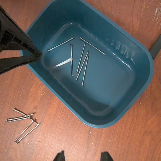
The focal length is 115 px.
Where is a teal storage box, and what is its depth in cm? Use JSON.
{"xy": [129, 52], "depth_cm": 22.5}
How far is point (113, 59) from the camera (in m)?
0.258
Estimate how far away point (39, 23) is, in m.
0.237
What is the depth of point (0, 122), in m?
0.286
